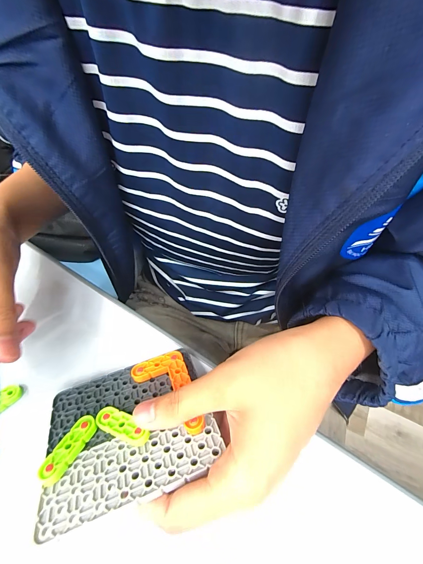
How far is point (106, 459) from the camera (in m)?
0.16
